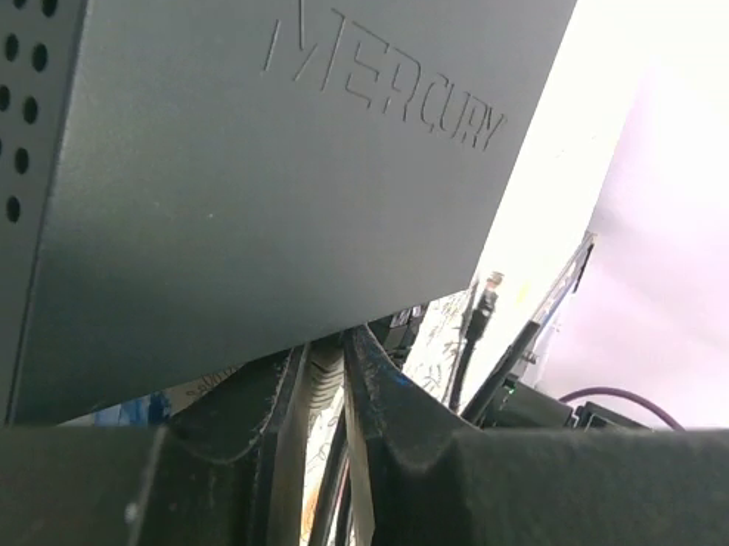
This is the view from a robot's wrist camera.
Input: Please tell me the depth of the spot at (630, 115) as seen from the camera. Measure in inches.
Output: 23.6 in
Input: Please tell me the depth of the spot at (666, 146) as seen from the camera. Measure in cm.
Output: 59.7 cm
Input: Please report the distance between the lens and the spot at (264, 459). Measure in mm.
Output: 65 mm
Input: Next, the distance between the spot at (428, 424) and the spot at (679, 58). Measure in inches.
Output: 23.5 in
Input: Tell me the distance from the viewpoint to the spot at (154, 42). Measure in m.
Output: 0.060 m
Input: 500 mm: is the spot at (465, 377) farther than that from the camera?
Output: no
